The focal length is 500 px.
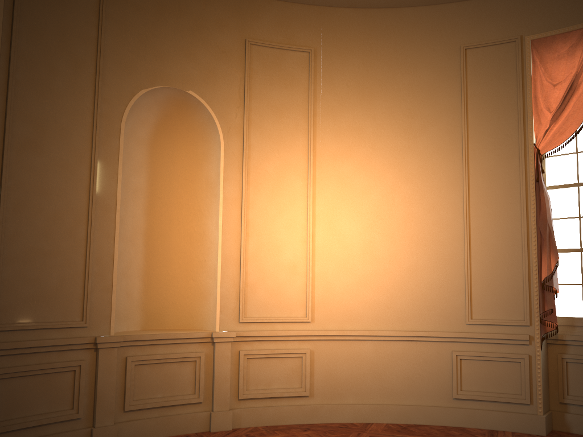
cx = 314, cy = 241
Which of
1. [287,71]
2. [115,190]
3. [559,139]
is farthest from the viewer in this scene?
[287,71]

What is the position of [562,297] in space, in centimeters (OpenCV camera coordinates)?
(235, 53, 478)

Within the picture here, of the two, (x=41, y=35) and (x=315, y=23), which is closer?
(x=41, y=35)

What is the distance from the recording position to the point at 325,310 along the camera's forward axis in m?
5.01

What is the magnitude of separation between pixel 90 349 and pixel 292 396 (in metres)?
1.89

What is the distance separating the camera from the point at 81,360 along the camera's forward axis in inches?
158

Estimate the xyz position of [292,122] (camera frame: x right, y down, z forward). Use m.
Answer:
(-0.22, -1.21, 5.14)

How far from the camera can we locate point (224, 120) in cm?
491

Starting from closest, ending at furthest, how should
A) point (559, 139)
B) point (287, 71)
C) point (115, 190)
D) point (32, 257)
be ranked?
point (32, 257), point (115, 190), point (559, 139), point (287, 71)

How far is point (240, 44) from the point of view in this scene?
5043 mm

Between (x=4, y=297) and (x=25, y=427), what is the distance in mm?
960

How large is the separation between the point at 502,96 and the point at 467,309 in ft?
6.97

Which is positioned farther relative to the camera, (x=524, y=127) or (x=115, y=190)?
(x=524, y=127)

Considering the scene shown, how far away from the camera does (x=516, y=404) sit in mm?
4671

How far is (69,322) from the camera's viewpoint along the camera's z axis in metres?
3.96

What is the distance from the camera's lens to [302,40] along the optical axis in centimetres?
524

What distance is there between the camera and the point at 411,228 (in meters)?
5.09

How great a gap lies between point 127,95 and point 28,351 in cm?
226

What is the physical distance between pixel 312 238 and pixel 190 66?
202 centimetres

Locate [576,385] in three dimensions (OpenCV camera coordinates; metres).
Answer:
(2.41, 1.32, 4.65)

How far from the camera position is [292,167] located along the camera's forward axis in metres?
5.09

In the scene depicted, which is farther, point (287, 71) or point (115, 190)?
point (287, 71)

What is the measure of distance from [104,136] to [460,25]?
144 inches
